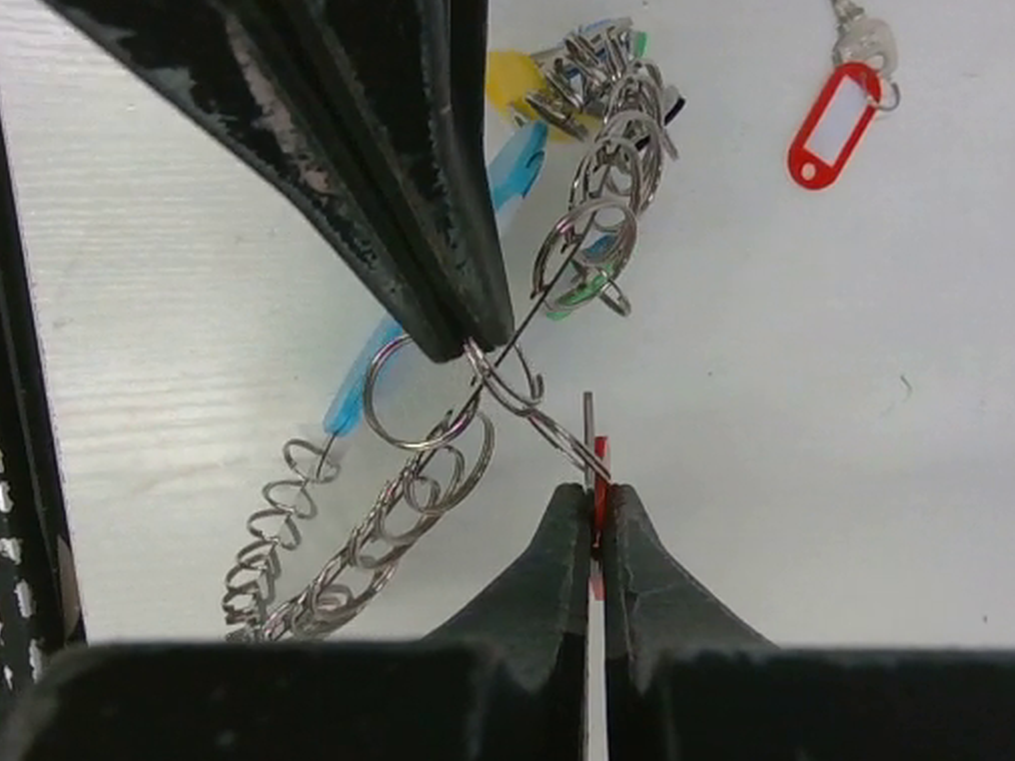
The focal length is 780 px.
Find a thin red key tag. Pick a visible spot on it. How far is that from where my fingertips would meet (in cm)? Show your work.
Where the fingertips would meet: at (600, 499), depth: about 14.9 cm
Thin red key tag: at (843, 109), depth: about 28.5 cm
Ahead = object depth - fingertip depth = 28.5 - 14.9 = 13.6 cm
Right of the fingertips: about 8.7 cm
Down from the fingertips: about -12.7 cm
Total distance = sqrt(ahead^2 + right^2 + down^2) = sqrt(13.6^2 + 8.7^2 + (-12.7)^2) = 20.5 cm
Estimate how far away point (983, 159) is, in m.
0.308
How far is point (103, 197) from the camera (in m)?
0.228
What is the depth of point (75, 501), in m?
0.243
